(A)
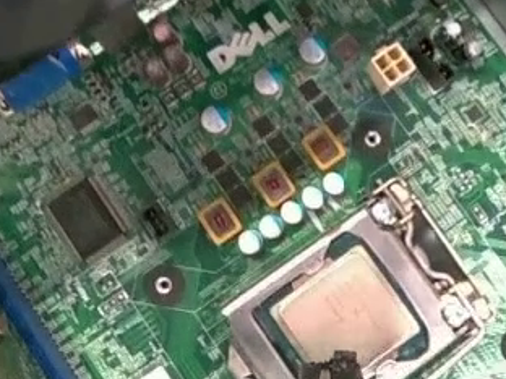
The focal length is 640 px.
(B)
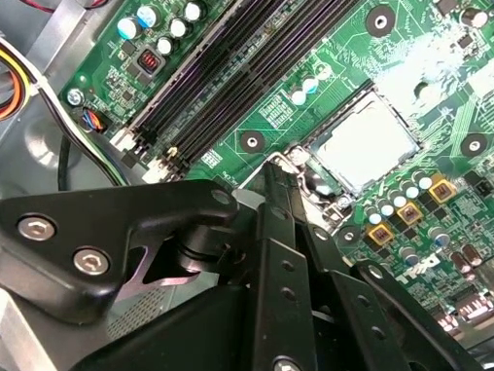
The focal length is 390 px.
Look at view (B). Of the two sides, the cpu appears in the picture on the right.
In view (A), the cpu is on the right.
